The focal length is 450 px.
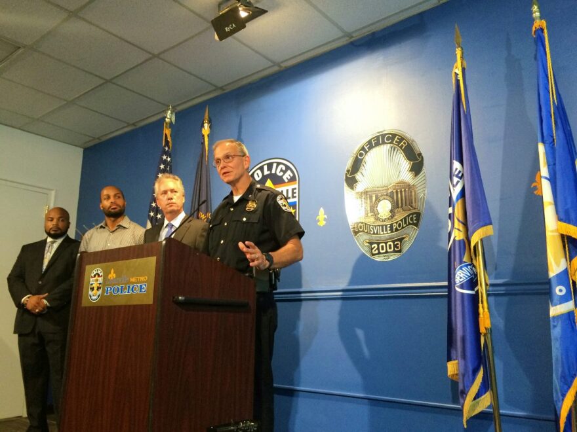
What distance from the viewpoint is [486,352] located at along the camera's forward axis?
6.29 ft

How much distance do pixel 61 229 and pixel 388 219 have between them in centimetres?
228

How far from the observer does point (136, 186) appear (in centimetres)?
426

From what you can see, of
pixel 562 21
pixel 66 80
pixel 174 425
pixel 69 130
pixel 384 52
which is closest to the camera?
pixel 174 425

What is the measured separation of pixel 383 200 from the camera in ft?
8.56

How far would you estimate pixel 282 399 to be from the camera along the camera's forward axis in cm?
284

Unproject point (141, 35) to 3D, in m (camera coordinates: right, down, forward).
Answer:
(-0.96, -1.18, 2.94)

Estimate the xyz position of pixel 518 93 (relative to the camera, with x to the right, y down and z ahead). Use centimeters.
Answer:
(115, -61, 225)

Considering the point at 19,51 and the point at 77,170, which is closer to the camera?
the point at 19,51

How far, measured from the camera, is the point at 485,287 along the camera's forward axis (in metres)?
1.92

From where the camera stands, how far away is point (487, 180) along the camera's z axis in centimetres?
227

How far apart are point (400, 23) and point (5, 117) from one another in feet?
12.0

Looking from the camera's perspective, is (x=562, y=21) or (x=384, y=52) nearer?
(x=562, y=21)

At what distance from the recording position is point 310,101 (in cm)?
312

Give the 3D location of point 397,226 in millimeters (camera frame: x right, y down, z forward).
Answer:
(613, 61, 2525)

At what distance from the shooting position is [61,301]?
9.53 ft

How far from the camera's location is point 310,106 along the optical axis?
311 cm

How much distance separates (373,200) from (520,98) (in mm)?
919

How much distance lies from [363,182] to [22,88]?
2.90 meters

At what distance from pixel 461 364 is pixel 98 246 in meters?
2.27

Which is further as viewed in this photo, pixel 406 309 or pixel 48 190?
pixel 48 190

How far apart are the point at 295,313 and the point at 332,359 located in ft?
1.29

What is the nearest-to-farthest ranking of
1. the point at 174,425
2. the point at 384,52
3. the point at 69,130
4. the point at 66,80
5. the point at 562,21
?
the point at 174,425 < the point at 562,21 < the point at 384,52 < the point at 66,80 < the point at 69,130
